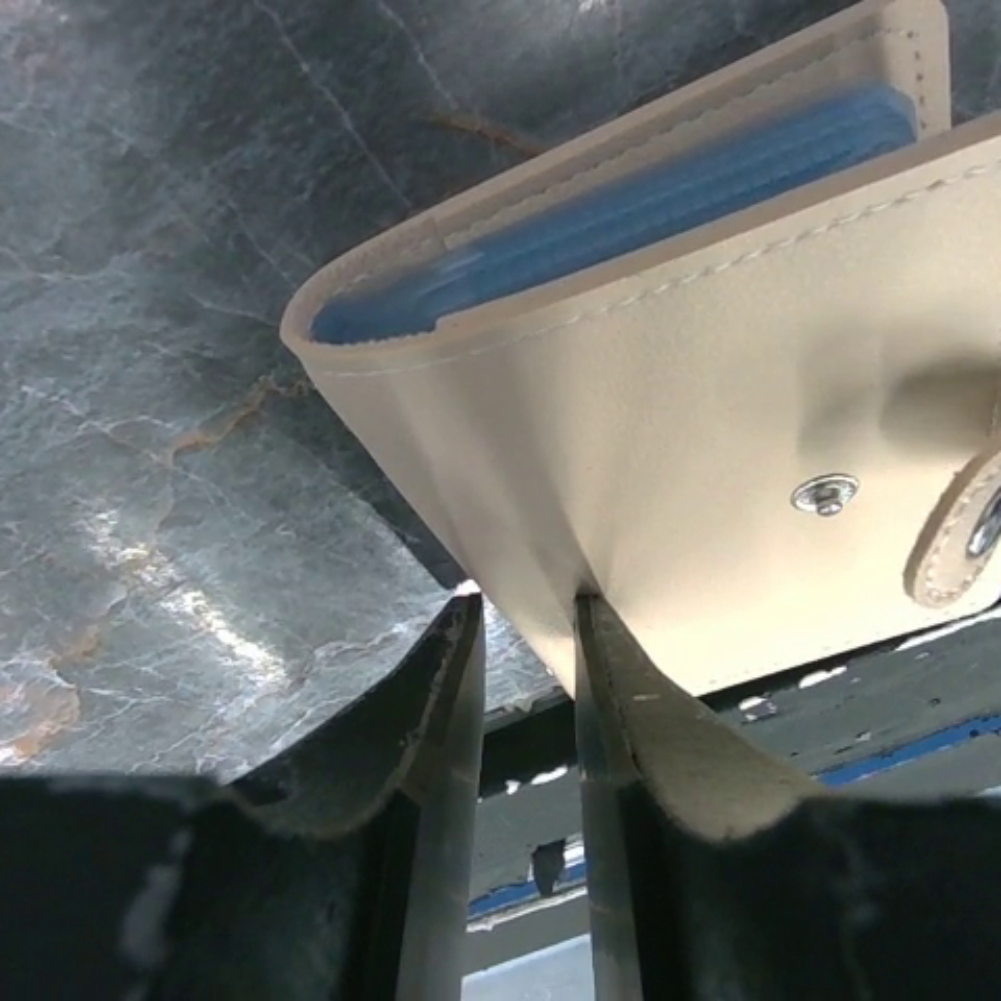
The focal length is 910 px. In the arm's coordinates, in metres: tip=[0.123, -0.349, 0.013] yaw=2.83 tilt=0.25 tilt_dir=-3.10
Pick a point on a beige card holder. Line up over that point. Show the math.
Beige card holder: pixel (601, 426)
Going straight down, the gripper lands at: (527, 615)
Offset right in the picture ~ 0.006 m
Offset up in the picture ~ 0.053 m
Picture right, in the arm's axes = (cos(yaw), sin(yaw)) = (cos(2.83), sin(2.83)) = (-0.952, 0.307)
Picture up, in the arm's axes = (-sin(yaw), cos(yaw)) = (-0.307, -0.952)
Move = offset right * picture right + offset up * picture up = 0.006 * (-0.952, 0.307) + 0.053 * (-0.307, -0.952) = (-0.022, -0.049) m
Goal = tip + move = (0.123, -0.349) + (-0.022, -0.049) = (0.101, -0.398) m
Length of the move = sqrt((-0.022)**2 + (-0.049)**2) = 0.054 m
Lined up before the move (within 0.02 m)? 0.054 >= 0.02, so no
